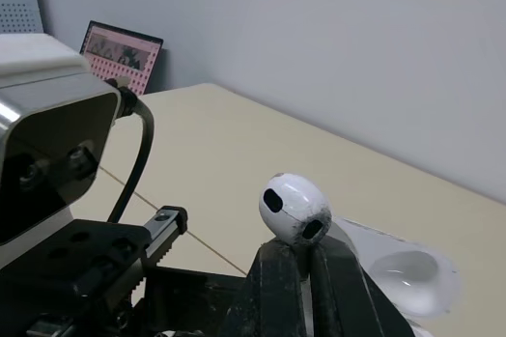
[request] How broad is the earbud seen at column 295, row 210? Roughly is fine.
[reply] ~2 centimeters
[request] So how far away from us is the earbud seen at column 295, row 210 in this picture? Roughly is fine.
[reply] ~9 centimeters
